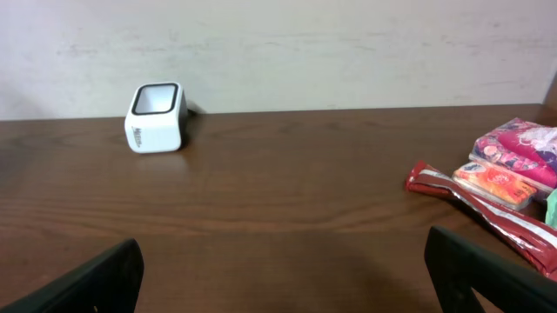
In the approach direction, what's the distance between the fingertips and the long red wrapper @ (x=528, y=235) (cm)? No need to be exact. 15 centimetres
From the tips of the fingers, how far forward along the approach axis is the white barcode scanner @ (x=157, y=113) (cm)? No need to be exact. 38 centimetres
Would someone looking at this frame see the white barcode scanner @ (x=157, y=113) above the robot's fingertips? Yes
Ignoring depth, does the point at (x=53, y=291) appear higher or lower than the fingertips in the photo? Lower
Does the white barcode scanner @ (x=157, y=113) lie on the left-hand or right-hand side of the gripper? Left
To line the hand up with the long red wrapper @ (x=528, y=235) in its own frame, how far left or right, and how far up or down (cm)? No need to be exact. 25 centimetres to the right, then 11 centimetres down
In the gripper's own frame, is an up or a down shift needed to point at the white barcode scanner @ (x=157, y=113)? Down
